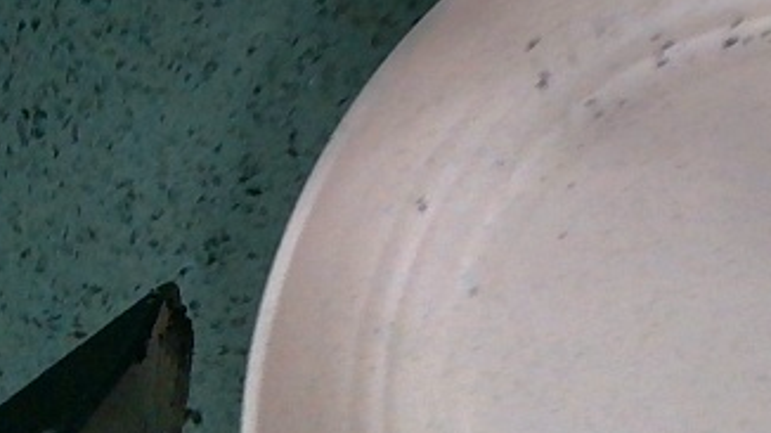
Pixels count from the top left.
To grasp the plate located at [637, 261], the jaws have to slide right.
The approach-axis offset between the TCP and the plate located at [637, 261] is 7 centimetres.
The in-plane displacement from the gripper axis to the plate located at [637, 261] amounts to 2 centimetres to the right and 5 centimetres down.
